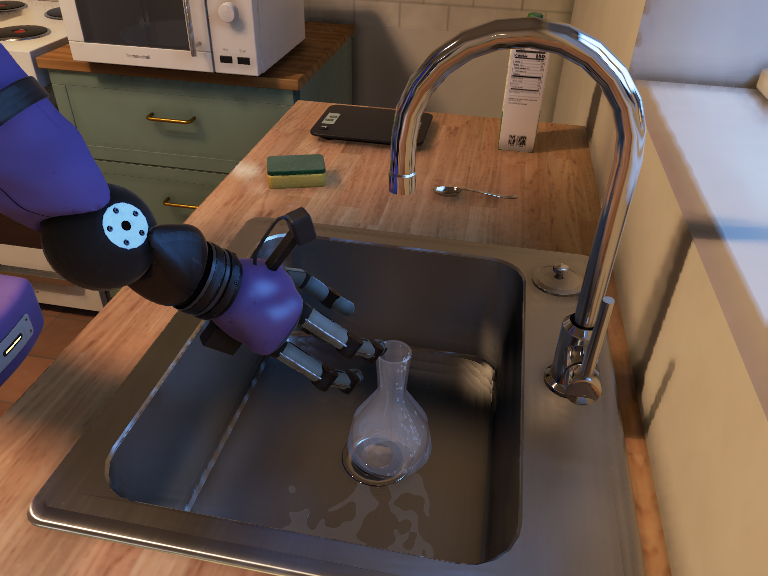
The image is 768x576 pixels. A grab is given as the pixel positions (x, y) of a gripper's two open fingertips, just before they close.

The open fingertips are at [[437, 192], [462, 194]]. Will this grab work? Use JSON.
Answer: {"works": false, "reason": "too_narrow"}

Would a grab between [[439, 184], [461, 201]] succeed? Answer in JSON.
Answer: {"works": false, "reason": "slips"}

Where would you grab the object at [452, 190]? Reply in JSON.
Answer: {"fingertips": [[429, 191], [470, 193]]}

